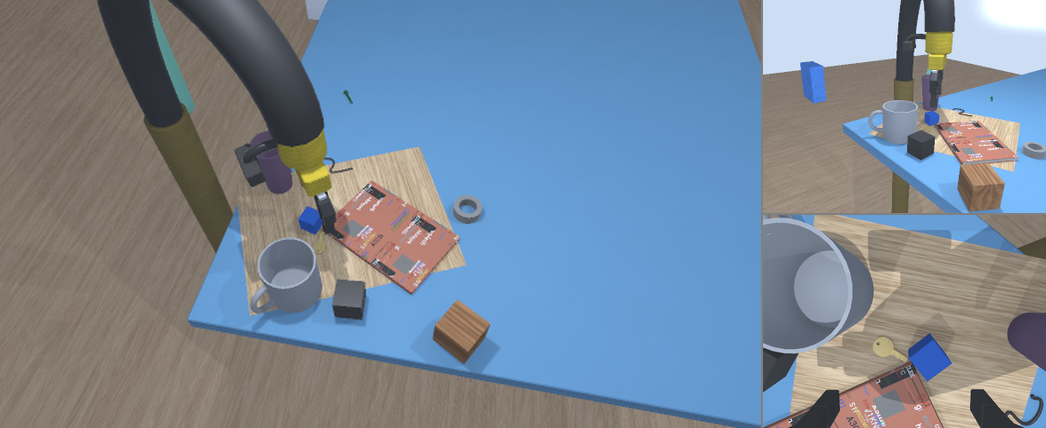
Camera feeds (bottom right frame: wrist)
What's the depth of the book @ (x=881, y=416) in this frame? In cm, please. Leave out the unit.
22.4

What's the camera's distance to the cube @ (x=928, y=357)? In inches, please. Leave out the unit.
7.5

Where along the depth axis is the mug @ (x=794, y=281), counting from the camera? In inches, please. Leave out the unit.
8.1

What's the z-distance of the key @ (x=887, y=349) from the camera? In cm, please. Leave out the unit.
21.8

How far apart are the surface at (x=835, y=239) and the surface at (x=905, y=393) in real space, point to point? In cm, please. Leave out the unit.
18.8

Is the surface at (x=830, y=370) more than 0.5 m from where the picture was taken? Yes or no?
No.

